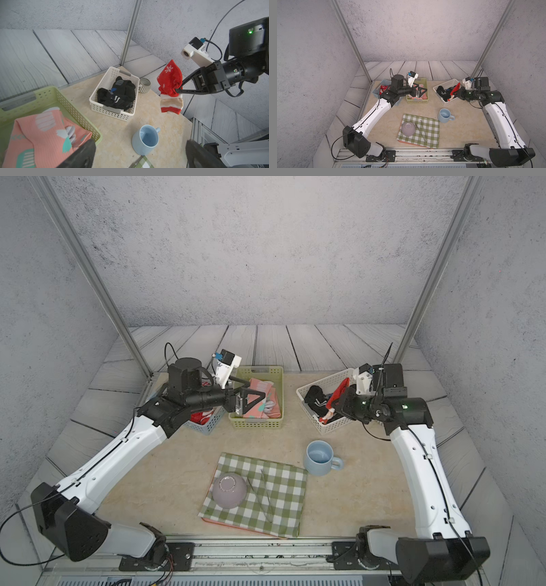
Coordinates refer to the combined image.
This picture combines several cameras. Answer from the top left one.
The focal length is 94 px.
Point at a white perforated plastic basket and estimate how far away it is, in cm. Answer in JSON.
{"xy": [111, 114], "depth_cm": 45.6}
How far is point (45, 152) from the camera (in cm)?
25.8
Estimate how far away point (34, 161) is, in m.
0.247
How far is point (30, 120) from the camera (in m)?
0.270
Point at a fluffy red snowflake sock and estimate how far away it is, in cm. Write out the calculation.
Pixel: (170, 78)
Edges: (169, 62), (170, 112)
Apparent span = sqrt((170 - 169)^2 + (112 - 62)^2) = 50 px
Real span ≈ 14.3 cm
Depth = focal length * real span / apparent span = 94 * 14.3 / 50 = 26.9 cm
